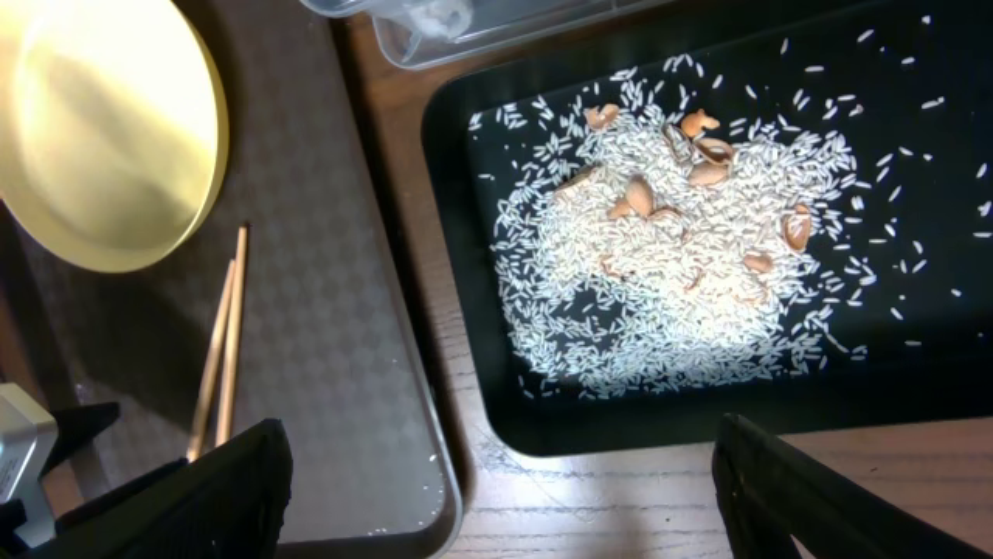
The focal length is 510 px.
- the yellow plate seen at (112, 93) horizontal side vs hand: Left.
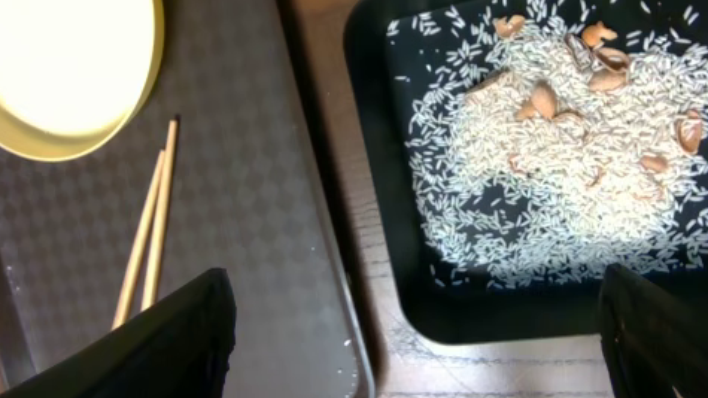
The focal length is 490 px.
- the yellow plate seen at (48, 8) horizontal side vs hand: Left.
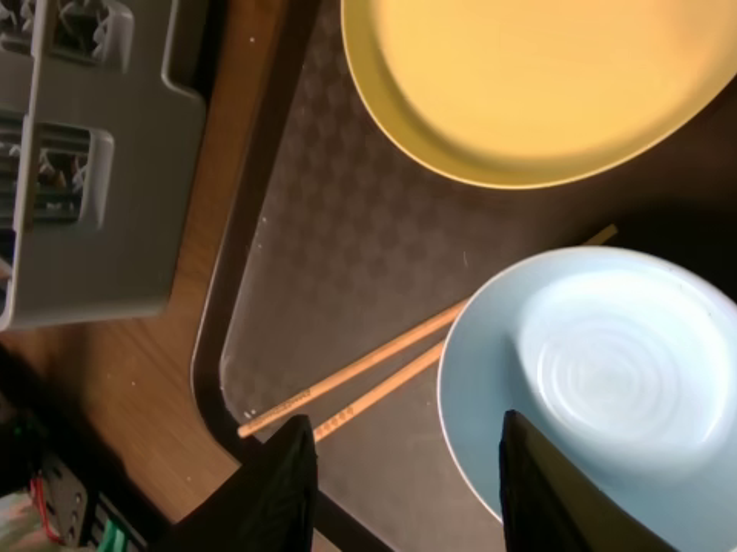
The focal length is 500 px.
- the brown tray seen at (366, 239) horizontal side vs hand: Left.
